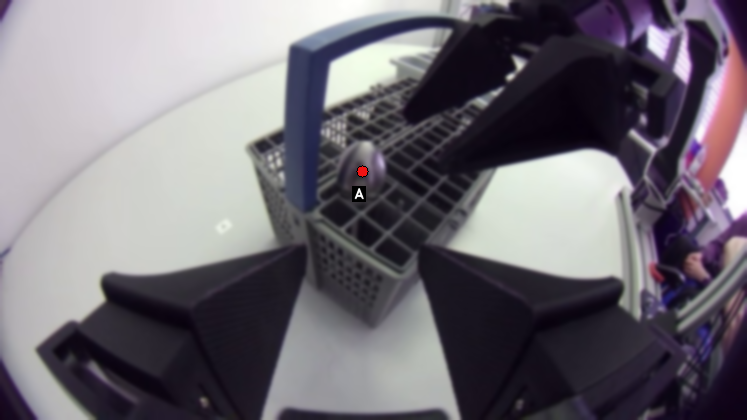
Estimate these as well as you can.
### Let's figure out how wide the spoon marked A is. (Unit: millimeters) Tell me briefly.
Roughly 28 mm.

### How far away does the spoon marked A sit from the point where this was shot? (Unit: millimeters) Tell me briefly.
Estimated at 147 mm.

